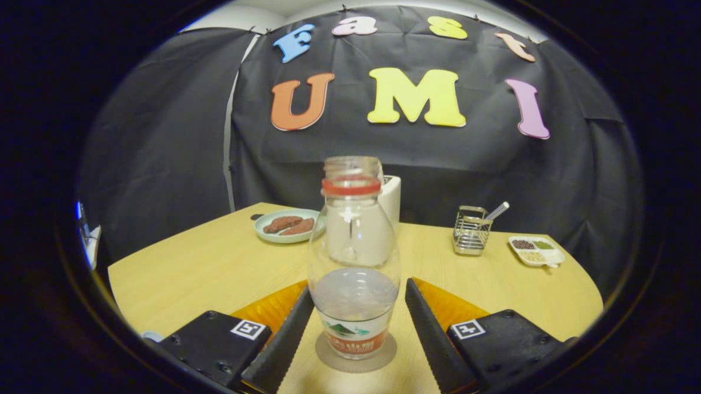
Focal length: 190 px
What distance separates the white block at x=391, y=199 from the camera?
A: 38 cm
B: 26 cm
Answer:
A
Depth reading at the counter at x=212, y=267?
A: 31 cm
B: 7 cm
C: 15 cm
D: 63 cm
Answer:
A
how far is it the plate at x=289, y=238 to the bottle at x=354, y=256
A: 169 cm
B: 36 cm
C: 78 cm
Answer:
B
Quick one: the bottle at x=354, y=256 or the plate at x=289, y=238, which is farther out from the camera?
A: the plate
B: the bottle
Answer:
A
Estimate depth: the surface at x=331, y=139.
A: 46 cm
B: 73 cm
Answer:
B
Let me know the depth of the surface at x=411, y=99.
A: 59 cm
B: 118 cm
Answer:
A
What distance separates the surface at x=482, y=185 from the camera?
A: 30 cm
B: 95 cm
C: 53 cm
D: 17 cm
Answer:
C
